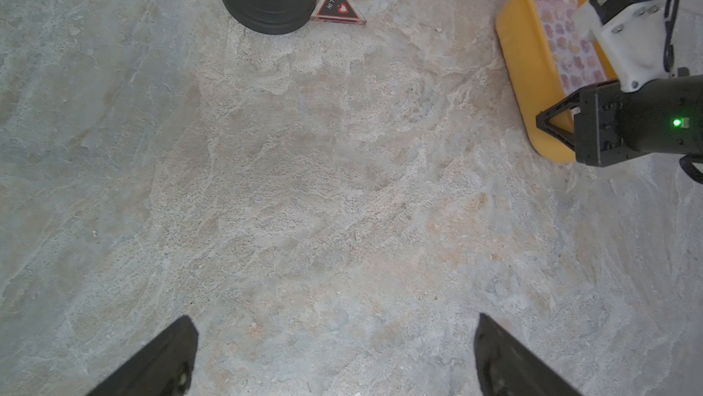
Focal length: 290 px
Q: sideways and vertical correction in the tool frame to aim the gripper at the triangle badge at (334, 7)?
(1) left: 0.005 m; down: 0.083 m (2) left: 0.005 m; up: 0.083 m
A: (2) left: 0.005 m; up: 0.083 m
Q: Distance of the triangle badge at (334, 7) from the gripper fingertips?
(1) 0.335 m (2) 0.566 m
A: (1) 0.335 m
